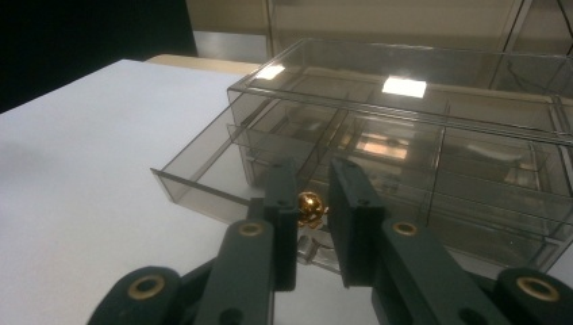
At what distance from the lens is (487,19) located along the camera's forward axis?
1.21m

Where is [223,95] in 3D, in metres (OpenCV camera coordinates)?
(-0.097, -0.104, 0.457)

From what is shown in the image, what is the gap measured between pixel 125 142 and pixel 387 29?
4.450 feet

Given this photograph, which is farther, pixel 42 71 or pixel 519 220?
pixel 42 71

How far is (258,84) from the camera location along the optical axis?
0.756 feet

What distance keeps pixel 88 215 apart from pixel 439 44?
59.27 inches

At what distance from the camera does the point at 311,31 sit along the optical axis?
1.53m

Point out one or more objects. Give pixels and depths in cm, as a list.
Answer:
- small gold knob (311, 206): 10.5 cm

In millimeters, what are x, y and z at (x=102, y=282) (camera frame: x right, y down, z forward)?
(-143, 93, 226)

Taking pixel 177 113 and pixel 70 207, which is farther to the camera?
pixel 177 113

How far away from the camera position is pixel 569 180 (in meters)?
0.17

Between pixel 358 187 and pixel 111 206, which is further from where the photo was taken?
pixel 111 206

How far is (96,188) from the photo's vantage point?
0.31 m

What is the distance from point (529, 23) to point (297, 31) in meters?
1.00

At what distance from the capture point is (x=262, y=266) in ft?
0.19

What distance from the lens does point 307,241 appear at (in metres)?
0.14

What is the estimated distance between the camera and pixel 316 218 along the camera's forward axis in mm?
106

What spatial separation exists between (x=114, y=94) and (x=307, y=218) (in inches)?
20.00
